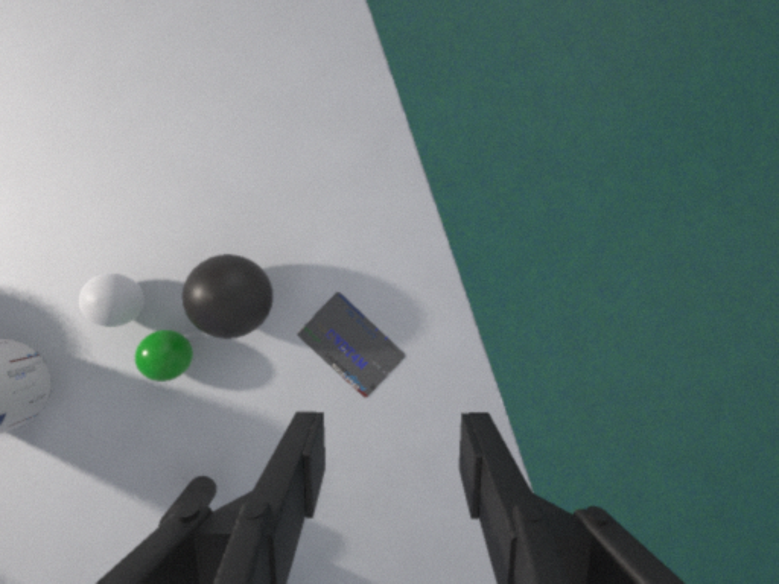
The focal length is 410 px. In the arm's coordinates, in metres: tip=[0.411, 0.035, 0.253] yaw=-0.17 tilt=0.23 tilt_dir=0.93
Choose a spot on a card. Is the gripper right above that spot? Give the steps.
Card: pixel (350, 344)
Spot straight below the gripper: (366, 344)
Gap right in the picture: about -0.014 m
Gap up in the picture: about 0.000 m
Picture right, in the arm's axes = (cos(yaw), sin(yaw)) = (cos(-0.17), sin(-0.17)) = (0.986, -0.169)
Picture up, in the arm's axes = (-sin(yaw), cos(yaw)) = (0.169, 0.986)
Move = gap right * picture right + gap up * picture up = -0.014 * (0.986, -0.169) + 0.000 * (0.169, 0.986) = (-0.014, 0.002) m
New position = tip + move = (0.411, 0.035) + (-0.014, 0.002) = (0.397, 0.037) m
Length of the move = sqrt((-0.014)^2 + 0.002^2) = 0.014 m
Lined up (within 0.02 m)? 0.014 < 0.02, so yes
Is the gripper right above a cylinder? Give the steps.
Cylinder: pixel (197, 493)
Spot straight below the gripper: (366, 344)
Gap right in the picture: about -0.137 m
Gap up in the picture: about -0.116 m
Picture right, in the arm's axes = (cos(yaw), sin(yaw)) = (cos(-0.17), sin(-0.17)) = (0.986, -0.169)
Picture up, in the arm's axes = (-sin(yaw), cos(yaw)) = (0.169, 0.986)
Move = gap right * picture right + gap up * picture up = -0.137 * (0.986, -0.169) + (-0.116) * (0.169, 0.986) = (-0.155, -0.091) m
New position = tip + move = (0.411, 0.035) + (-0.155, -0.091) = (0.256, -0.056) m
Length of the move = sqrt((-0.155)^2 + (-0.091)^2) = 0.180 m
Lined up (within 0.02 m)? 0.180 >= 0.02, so no
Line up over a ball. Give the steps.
Ball: pixel (227, 297)
Spot straight below the gripper: (366, 344)
Gap right in the picture: about -0.102 m
Gap up in the picture: about 0.044 m
Picture right, in the arm's axes = (cos(yaw), sin(yaw)) = (cos(-0.17), sin(-0.17)) = (0.986, -0.169)
Picture up, in the arm's axes = (-sin(yaw), cos(yaw)) = (0.169, 0.986)
Move = gap right * picture right + gap up * picture up = -0.102 * (0.986, -0.169) + 0.044 * (0.169, 0.986) = (-0.093, 0.061) m
New position = tip + move = (0.411, 0.035) + (-0.093, 0.061) = (0.318, 0.096) m
Length of the move = sqrt((-0.093)^2 + 0.061^2) = 0.111 m
Lined up already (within 0.02 m)? 0.111 >= 0.02, so no
